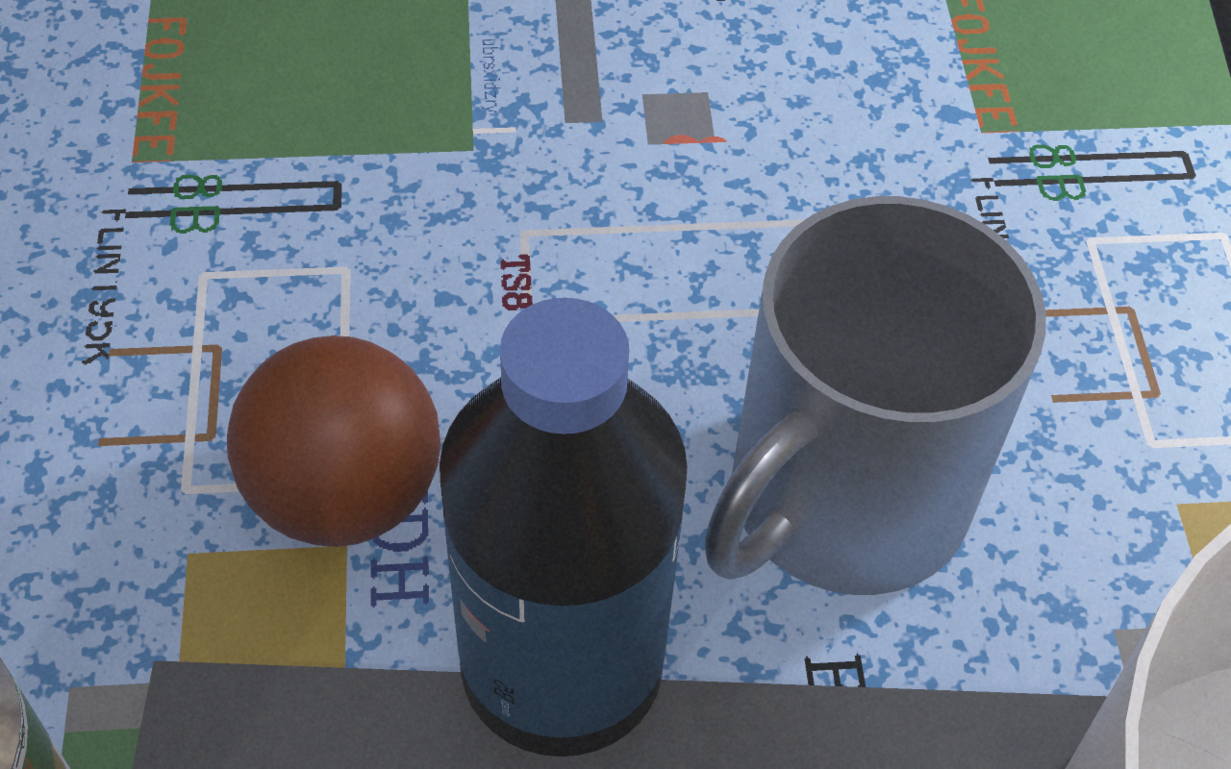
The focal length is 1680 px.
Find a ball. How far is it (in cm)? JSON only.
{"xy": [333, 440], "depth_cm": 49.9}
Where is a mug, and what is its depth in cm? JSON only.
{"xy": [885, 344], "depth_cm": 56.2}
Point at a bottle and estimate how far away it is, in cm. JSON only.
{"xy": [563, 533], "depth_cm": 40.7}
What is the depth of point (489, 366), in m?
0.591
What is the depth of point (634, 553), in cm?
41.6
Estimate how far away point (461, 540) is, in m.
0.425
